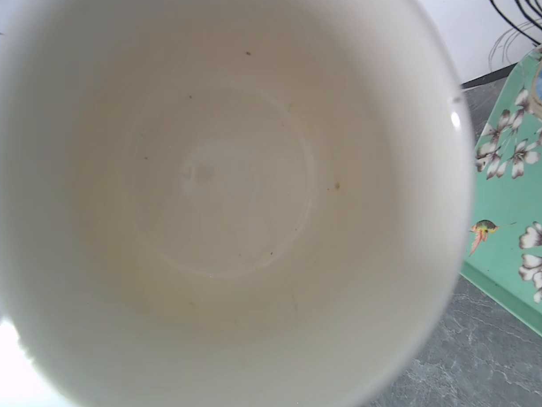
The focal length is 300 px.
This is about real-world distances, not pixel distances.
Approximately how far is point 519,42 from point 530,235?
292 mm

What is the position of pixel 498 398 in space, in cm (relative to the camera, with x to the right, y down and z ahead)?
(25.0, 19.9, 30.6)

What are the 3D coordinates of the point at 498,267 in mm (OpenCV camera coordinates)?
(287, 75, 347)

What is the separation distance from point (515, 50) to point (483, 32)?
0.057m

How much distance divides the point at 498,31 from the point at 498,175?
0.706 feet

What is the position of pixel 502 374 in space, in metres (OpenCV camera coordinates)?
(0.258, 0.176, 0.308)

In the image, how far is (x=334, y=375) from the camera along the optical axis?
0.071 metres

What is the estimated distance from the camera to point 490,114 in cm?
41.6

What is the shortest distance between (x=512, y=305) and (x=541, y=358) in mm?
52

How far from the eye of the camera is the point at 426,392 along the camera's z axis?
40.6 cm

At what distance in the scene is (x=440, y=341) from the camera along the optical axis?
0.407m

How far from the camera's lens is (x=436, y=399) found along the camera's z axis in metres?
0.384

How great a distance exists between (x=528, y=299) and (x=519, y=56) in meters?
0.363

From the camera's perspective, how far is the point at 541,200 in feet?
1.037

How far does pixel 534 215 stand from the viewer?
32.0cm

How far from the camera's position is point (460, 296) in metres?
0.395

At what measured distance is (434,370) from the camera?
402 millimetres

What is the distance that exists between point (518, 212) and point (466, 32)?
29.7cm
